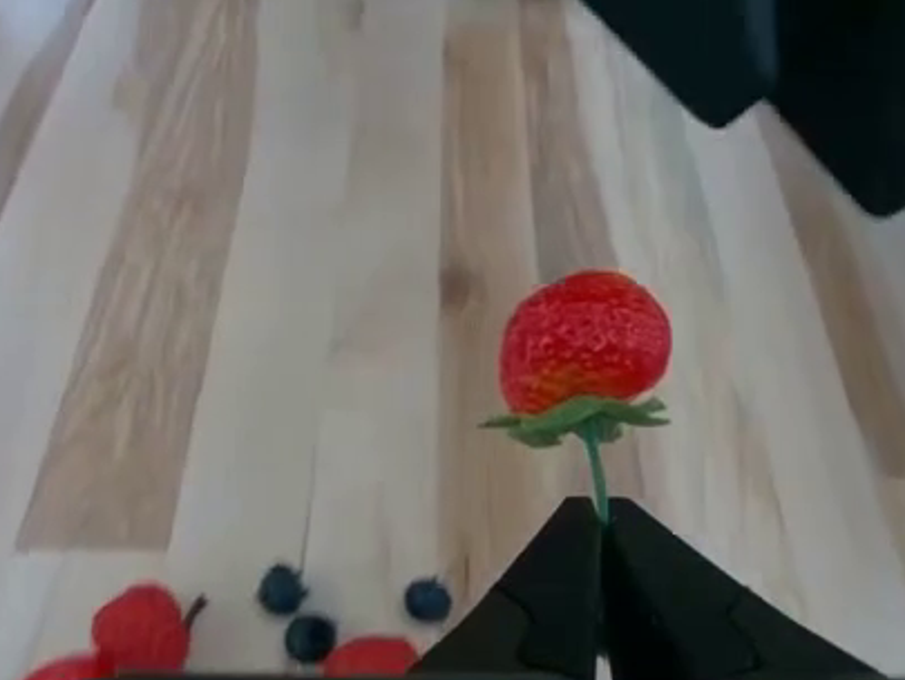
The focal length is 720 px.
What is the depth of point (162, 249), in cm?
29.3
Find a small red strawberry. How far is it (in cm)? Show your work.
Pixel: (139, 625)
Edge pixels: (96, 614), (188, 642)
Size in the image = √((188 - 96)² + (642 - 614)²) = 96 px
Actual size ≈ 2.6 cm
Depth = focal length · actual size / size in the image = 720 · 2.6 / 96 = 19.5 cm
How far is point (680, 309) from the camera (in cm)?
32.1
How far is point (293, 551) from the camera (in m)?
0.239
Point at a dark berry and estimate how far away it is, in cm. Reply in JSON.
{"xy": [427, 598], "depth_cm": 22.8}
